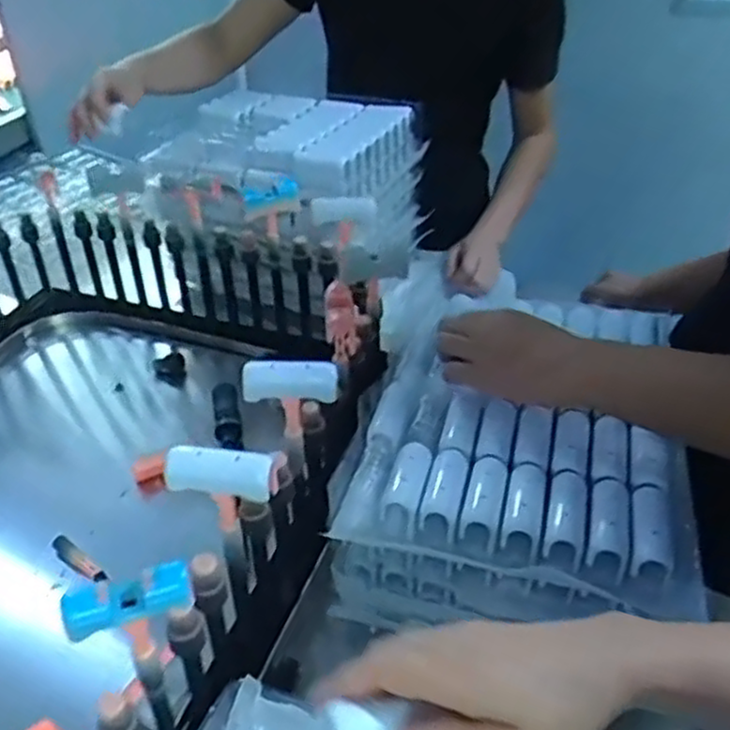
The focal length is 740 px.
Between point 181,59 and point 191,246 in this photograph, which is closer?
point 191,246

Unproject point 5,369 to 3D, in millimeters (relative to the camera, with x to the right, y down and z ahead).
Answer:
(-542, 6, 1114)

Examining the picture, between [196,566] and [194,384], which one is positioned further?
[194,384]

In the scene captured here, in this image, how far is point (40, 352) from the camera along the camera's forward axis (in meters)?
1.116

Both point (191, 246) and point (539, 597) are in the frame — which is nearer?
point (539, 597)

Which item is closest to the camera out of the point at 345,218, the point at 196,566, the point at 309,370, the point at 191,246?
the point at 196,566

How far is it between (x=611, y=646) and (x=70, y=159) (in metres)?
1.328

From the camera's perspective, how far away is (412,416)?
2.207ft

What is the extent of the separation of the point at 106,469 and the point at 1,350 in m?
0.261

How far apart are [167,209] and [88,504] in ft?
1.723

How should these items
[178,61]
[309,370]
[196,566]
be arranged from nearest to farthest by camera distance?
[196,566] → [309,370] → [178,61]

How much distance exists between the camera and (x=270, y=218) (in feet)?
2.989

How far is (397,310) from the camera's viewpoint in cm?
108.3

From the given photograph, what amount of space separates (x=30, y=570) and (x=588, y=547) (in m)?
0.995

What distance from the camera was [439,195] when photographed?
5.311ft

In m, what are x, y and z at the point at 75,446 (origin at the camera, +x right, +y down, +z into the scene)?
(-0.470, 0.132, 1.201)

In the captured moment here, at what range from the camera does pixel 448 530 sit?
571 mm

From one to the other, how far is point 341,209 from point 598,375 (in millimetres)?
392

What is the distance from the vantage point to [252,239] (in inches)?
39.03

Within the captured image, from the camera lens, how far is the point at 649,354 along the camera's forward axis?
53.8 centimetres

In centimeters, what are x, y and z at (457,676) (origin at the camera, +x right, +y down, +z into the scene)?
(4.1, 14.0, 33.5)

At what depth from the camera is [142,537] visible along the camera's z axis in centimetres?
127.9

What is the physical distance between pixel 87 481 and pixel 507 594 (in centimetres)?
86.0
